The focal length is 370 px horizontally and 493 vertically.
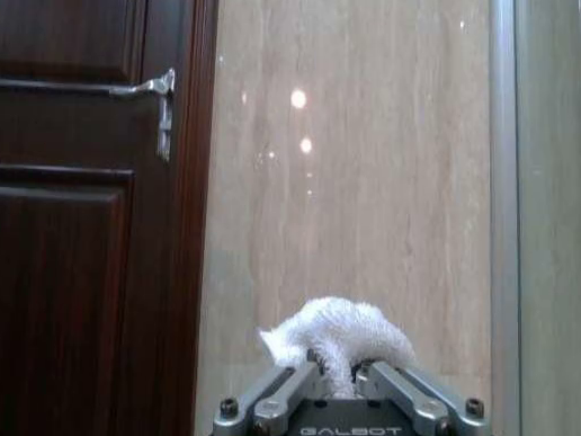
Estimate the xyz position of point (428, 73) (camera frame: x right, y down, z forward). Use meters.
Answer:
(0.255, -0.199, 0.659)

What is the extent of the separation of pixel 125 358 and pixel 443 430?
736 millimetres

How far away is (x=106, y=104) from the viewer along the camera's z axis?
2.633 feet

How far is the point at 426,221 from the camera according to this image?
0.62 meters

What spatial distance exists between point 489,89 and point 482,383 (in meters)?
0.39

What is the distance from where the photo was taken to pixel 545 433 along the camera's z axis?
557 mm

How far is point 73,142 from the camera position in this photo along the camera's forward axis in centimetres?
79.7

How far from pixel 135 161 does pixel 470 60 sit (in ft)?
2.21

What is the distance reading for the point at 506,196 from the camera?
591 millimetres

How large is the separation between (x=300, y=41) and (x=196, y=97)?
0.20 meters

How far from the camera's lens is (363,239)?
62.8 centimetres

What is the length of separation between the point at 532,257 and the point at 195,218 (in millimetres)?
569

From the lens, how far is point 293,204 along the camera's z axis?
64.6cm

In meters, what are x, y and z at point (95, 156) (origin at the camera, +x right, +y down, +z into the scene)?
(-0.398, -0.095, 0.790)

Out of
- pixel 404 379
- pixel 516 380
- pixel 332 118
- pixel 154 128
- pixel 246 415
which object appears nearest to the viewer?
pixel 246 415

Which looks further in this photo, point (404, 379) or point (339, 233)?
point (339, 233)

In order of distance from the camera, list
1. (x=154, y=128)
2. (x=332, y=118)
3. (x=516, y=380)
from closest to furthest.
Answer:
(x=516, y=380), (x=332, y=118), (x=154, y=128)

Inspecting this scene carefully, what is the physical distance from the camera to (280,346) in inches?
8.33

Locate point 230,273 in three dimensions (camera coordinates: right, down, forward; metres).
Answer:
(-0.101, 0.071, 0.638)

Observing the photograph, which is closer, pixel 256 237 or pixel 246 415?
pixel 246 415

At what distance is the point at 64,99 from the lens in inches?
31.90

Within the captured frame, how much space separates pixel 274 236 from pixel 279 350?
0.43 meters

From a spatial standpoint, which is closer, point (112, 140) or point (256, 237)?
point (256, 237)
